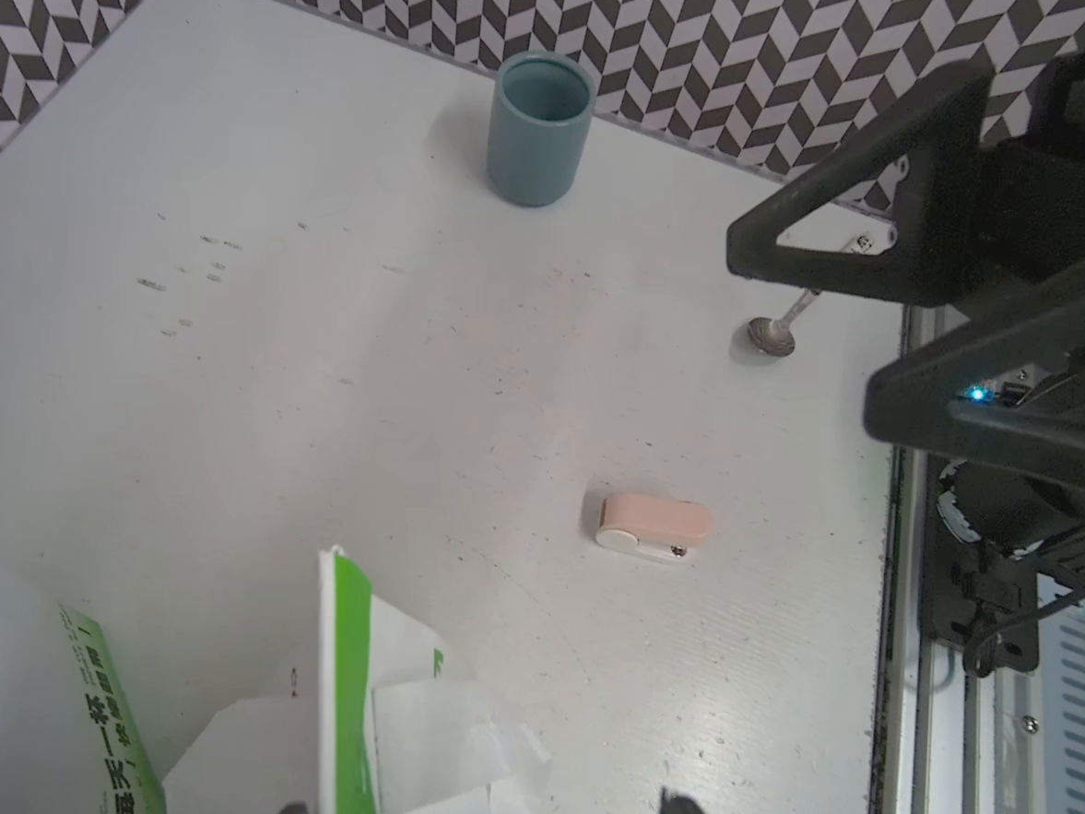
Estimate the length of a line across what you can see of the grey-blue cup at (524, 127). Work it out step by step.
Actual size ≈ 7.0 cm
Edges: (490, 123), (585, 135)
Size in the image = √((585 − 490)² + (135 − 123)²) = 96 px
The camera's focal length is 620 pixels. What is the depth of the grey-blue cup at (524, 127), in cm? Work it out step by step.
Depth = focal length × actual size ÷ size in the image = 620 × 7.0 ÷ 96 = 45.2 cm
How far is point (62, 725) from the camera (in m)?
0.249
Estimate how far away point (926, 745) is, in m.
0.366
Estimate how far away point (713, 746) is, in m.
0.353
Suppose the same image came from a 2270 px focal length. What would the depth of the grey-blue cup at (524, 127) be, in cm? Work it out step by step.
Depth = focal length × actual size ÷ size in the image = 2270 × 7.0 ÷ 96 = 165.5 cm
